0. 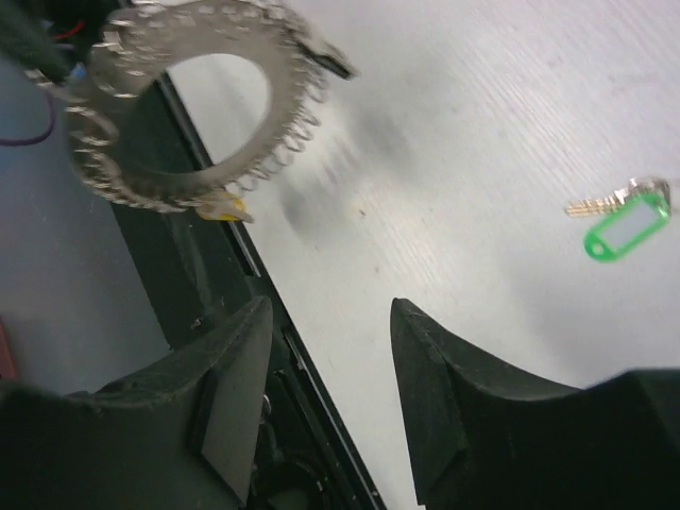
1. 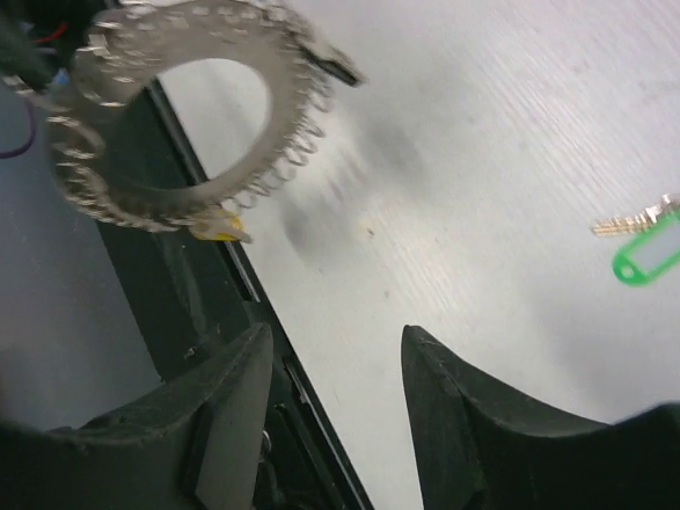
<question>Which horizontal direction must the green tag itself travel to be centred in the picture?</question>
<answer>Left</answer>
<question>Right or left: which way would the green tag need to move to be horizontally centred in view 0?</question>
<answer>Left</answer>
